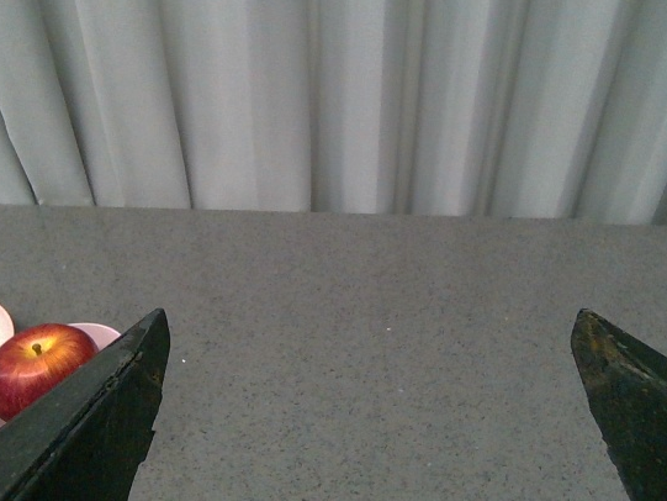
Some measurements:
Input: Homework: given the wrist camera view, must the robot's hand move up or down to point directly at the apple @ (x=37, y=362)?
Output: down
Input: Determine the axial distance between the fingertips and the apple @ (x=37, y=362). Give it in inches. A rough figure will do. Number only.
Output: 7
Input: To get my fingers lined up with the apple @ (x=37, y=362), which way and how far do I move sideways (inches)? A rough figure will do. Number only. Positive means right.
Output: -8
